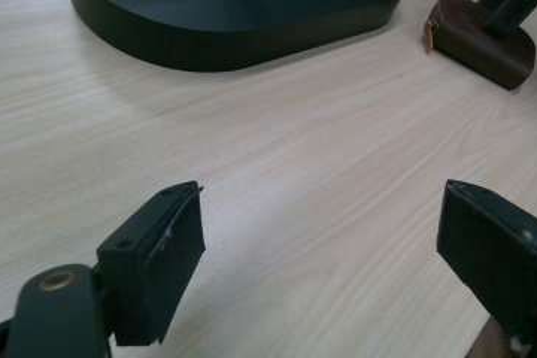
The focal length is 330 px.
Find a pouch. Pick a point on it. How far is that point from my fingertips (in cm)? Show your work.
Where the fingertips would meet: at (317, 200), depth ≈ 11.4 cm
Pouch: at (488, 48), depth ≈ 29.0 cm
Ahead = object depth - fingertip depth = 29.0 - 11.4 = 17.6 cm
Right of the fingertips ≈ 17.0 cm
Down from the fingertips ≈ -12.5 cm
Distance = sqrt(ahead^2 + right^2 + down^2) = sqrt(17.6^2 + 17.0^2 + (-12.5)^2) = 27.5 cm
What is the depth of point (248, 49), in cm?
20.4
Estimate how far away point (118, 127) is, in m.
0.17
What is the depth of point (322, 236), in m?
0.17
